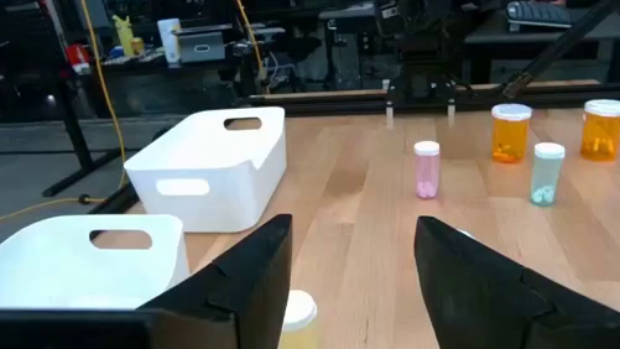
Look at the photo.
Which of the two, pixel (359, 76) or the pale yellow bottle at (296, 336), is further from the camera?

pixel (359, 76)

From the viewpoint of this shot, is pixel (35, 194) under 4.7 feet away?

no

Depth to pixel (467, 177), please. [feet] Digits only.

1.6

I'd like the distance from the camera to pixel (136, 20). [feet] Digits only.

7.8

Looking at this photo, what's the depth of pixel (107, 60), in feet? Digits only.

7.4

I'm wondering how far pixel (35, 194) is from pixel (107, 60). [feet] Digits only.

3.3

